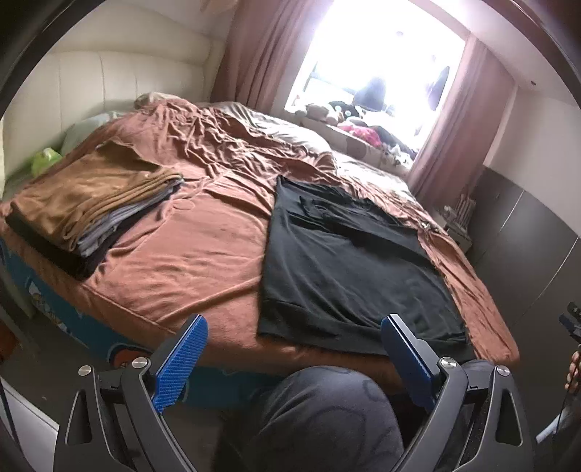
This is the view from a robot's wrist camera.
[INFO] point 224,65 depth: 1.208 m.
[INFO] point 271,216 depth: 0.500 m.
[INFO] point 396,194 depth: 1.202 m.
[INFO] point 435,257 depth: 0.739 m.
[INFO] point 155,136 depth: 0.526 m.
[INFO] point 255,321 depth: 0.285 m.
